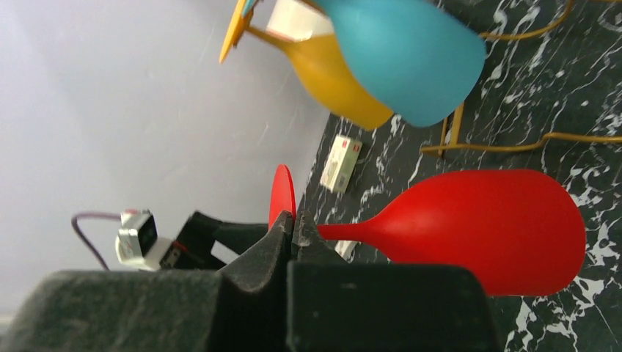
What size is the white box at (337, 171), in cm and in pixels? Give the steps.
Physical size: about 11.4 cm
Endpoints: (331, 190), (349, 138)
Size in pixels = sqrt((349 - 331)^2 + (190 - 138)^2) = 55 px
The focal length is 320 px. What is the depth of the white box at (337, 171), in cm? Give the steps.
Distance = focal length * physical size / size in pixels = 320 * 11.4 / 55 = 66.3 cm
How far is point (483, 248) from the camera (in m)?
0.165
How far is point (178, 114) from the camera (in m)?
0.699
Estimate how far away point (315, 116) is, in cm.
82.7
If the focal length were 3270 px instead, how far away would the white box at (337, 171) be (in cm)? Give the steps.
Distance = focal length * physical size / size in pixels = 3270 * 11.4 / 55 = 677.8 cm
